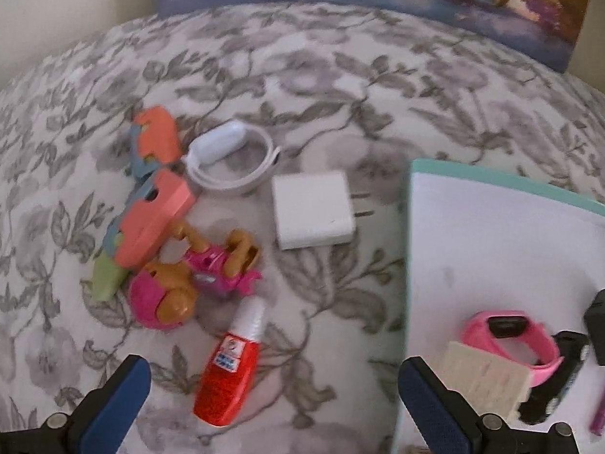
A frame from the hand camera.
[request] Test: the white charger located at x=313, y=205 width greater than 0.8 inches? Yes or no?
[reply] yes
